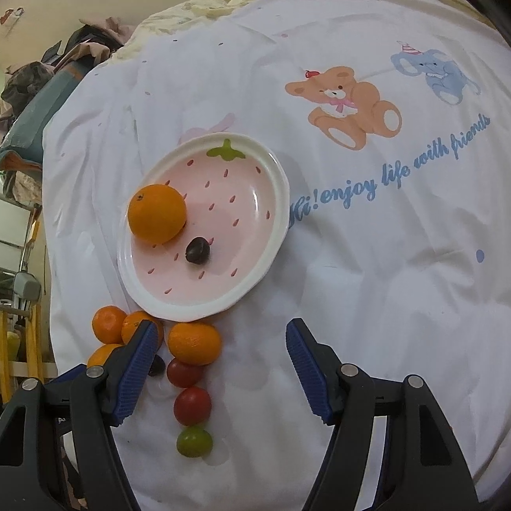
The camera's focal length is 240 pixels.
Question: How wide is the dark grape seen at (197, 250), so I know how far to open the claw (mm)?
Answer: About 23 millimeters.

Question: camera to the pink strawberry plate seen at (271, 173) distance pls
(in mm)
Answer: Around 203 millimeters.

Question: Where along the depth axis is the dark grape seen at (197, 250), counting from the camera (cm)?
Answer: About 22.2 centimeters from the camera.

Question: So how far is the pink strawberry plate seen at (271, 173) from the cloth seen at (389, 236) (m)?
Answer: Best guess: 0.114 meters.

